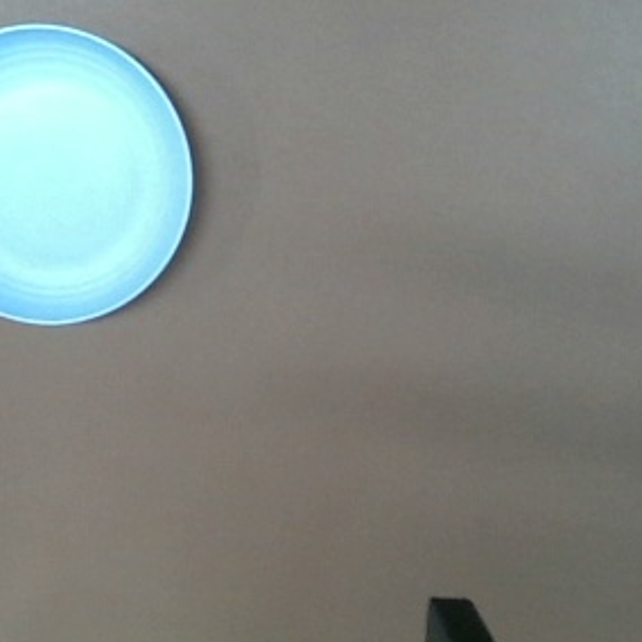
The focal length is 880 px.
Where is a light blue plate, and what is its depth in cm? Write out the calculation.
Position in the image: (44, 159)
Edge pixels: (44, 25), (44, 324)
Apparent size = 324 − 25 = 299 px
True size ≈ 20.0 cm
Distance from the camera = focal length × true size ÷ apparent size = 880 × 20.0 ÷ 299 = 58.9 cm
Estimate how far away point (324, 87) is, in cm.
59.0
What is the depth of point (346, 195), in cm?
60.7
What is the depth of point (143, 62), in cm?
58.9
